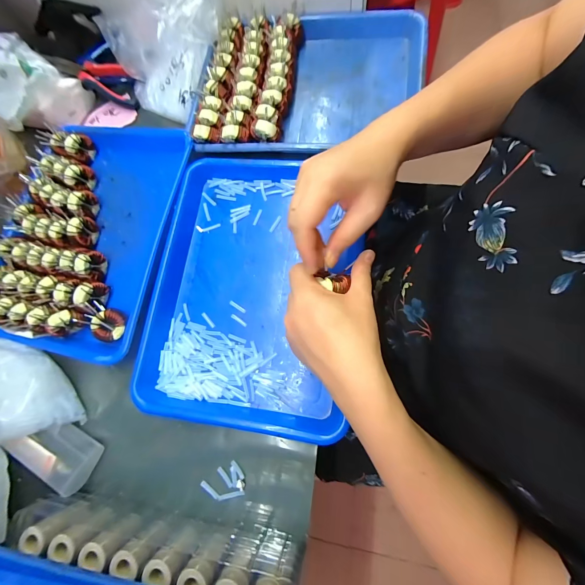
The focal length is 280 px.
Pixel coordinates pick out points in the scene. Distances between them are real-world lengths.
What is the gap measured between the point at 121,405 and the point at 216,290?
7.53 inches

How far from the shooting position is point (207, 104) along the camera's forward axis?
395mm

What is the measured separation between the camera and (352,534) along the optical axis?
88.4 cm

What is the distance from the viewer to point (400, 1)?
84.6cm

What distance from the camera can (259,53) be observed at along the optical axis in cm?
41.6

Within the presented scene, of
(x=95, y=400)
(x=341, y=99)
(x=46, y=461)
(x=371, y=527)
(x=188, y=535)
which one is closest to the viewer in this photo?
(x=188, y=535)

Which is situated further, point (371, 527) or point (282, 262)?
point (371, 527)

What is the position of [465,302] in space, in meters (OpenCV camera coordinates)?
(0.133, 0.008, 0.216)

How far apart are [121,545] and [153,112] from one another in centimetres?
56.7

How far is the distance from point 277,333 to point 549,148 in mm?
282

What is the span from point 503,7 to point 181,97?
1.827 m

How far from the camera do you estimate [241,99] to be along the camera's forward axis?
0.389 m

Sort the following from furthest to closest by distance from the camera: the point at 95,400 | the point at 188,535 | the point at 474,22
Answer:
1. the point at 474,22
2. the point at 95,400
3. the point at 188,535

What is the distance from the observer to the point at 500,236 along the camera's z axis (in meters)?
0.199

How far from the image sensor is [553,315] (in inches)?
6.37

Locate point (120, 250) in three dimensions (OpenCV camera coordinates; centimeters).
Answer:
(-24.7, -6.0, 40.1)

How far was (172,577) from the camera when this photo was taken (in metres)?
0.243

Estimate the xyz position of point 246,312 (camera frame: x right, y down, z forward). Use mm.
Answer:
(-58, 25, 350)

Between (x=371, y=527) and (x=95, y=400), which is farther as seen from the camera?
(x=371, y=527)

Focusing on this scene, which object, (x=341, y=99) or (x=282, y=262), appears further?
(x=341, y=99)

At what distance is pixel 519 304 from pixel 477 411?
7.8 cm

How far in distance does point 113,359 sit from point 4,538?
205 millimetres

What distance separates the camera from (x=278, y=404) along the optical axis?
0.317m
